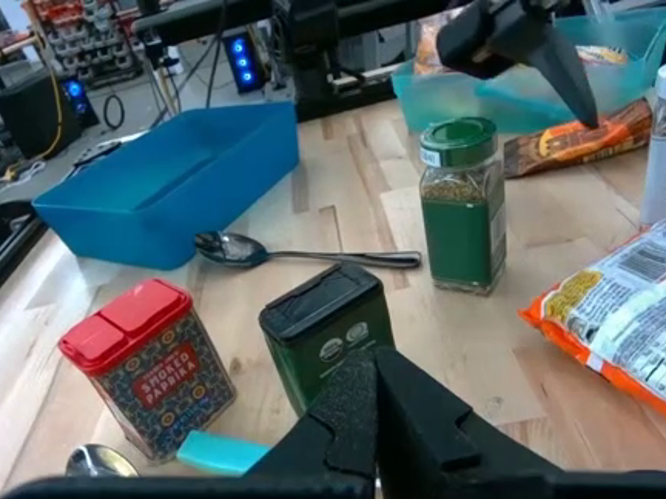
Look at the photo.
* **TCP approach distance the dark tin at pixel (x=327, y=333):** 0.112 metres
* **measured fingertip distance to the red tin at pixel (x=147, y=370):** 0.183 metres
